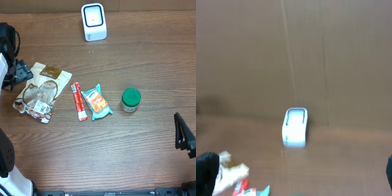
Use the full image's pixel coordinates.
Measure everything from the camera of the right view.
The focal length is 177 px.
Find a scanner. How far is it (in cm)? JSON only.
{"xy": [295, 128], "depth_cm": 66.8}
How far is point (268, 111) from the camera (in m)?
0.858
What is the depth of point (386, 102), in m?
0.639
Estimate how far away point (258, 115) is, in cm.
89.2
